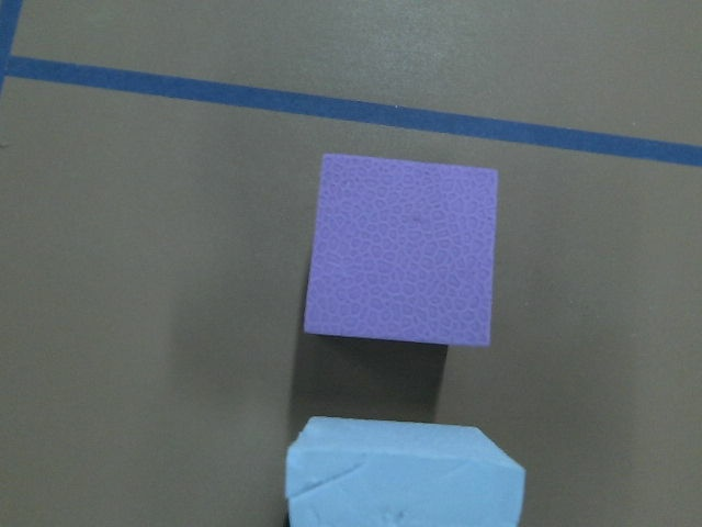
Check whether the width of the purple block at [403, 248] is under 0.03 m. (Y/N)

N

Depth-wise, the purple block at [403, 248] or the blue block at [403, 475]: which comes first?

the blue block

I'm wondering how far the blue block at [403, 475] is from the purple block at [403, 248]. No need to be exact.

3 in

